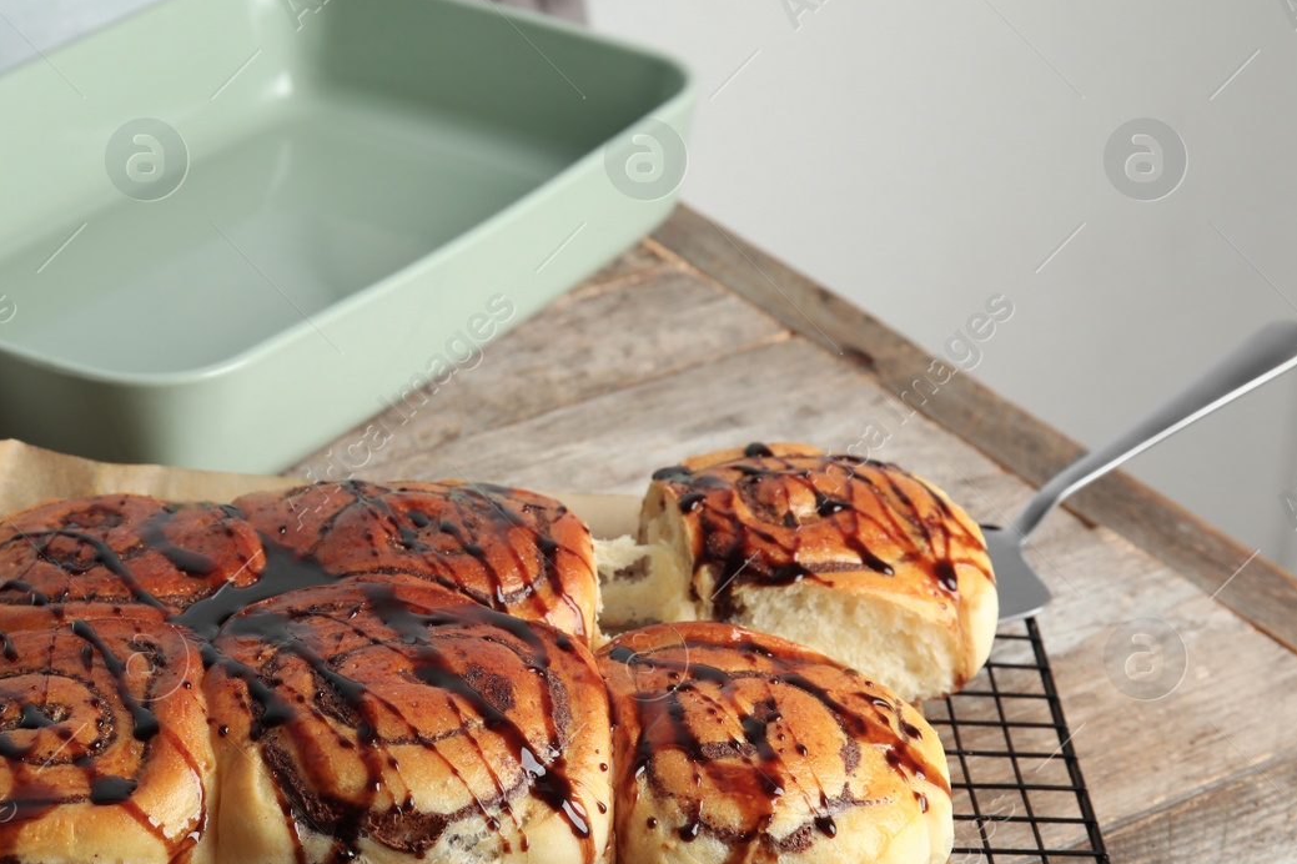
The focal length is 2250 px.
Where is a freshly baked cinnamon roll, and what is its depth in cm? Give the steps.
Pixel: (815, 563)
Edges: (603, 543), (995, 603)
Size in the image = √((995 − 603)² + (603 − 543)²) = 397 px
Physical size ≈ 9.8 cm
Distance from the camera = focal length × physical size ÷ size in the image = 2250 × 9.8 ÷ 397 = 55.5 cm
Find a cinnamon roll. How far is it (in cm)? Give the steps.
Pixel: (403, 757)
Edges: (216, 737), (612, 777)
Size in the image = √((612 − 216)² + (777 − 737)²) = 398 px
Physical size ≈ 8.6 cm
Distance from the camera = focal length × physical size ÷ size in the image = 2250 × 8.6 ÷ 398 = 48.6 cm
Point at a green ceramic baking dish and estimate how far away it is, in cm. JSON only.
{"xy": [226, 215], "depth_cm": 77.6}
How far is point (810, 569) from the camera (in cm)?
54.9
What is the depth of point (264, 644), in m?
0.513
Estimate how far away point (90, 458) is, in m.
0.618
